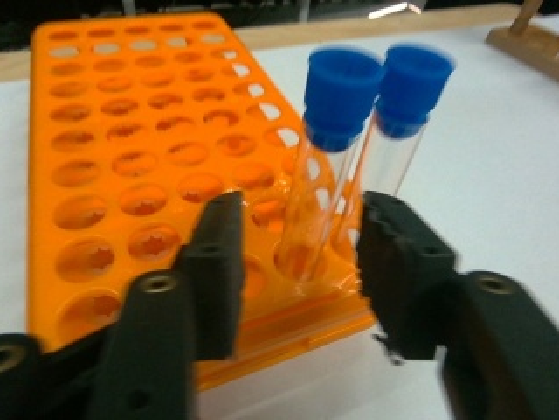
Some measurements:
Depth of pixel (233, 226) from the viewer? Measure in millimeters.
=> 88 mm.
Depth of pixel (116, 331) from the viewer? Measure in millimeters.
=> 59 mm.
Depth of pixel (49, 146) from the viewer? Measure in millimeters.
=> 160 mm.
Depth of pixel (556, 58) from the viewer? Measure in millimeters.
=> 364 mm.
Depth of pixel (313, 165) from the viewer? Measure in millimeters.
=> 98 mm.
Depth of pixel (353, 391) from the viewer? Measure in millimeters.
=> 151 mm.
